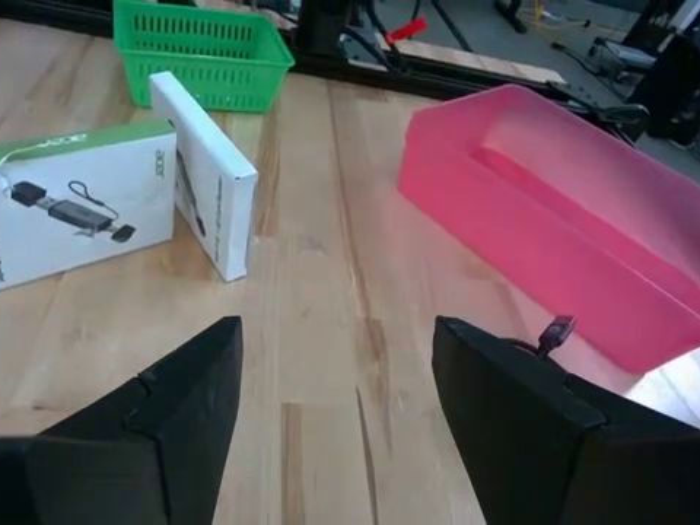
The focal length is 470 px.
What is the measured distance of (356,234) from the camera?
0.37 meters

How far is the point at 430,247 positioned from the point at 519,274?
0.223ft

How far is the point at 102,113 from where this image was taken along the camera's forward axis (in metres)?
0.39

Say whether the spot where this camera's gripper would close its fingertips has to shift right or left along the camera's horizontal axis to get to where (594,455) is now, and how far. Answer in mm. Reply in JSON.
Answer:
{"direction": "right", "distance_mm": 30}

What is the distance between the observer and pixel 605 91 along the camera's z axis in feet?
10.72

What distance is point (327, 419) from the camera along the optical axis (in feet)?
0.84

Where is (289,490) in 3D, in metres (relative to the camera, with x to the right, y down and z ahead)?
(-0.029, 0.109, 0.224)

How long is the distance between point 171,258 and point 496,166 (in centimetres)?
34.6

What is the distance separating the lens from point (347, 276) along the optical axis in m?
0.33

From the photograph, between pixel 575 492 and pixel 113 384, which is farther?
pixel 113 384

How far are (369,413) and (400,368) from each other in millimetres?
39

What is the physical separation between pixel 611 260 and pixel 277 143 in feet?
0.91

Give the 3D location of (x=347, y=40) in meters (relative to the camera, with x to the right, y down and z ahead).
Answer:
(-0.003, -0.267, 0.568)

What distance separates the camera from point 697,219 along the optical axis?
1.436 feet

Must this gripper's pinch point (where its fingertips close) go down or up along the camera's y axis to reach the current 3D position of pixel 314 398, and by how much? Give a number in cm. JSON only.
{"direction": "down", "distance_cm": 5.8}

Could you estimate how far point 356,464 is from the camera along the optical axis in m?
0.24

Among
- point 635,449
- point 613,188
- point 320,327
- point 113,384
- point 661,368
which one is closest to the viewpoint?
point 635,449

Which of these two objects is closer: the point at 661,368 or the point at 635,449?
the point at 635,449

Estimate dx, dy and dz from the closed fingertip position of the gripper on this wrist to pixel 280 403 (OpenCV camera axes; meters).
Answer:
(-0.037, 0.058, 0.144)

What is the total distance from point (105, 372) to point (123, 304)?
46 millimetres

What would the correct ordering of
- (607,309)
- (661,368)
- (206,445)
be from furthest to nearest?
(661,368)
(607,309)
(206,445)

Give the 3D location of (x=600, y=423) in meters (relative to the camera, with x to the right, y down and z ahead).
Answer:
(0.032, 0.021, 0.064)

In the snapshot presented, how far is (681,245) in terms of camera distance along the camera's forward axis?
1.479ft

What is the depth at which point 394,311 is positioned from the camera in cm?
32.3

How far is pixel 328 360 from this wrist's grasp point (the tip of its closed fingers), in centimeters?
17.6

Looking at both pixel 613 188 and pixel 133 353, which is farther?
pixel 613 188

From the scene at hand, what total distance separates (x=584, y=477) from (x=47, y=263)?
279mm
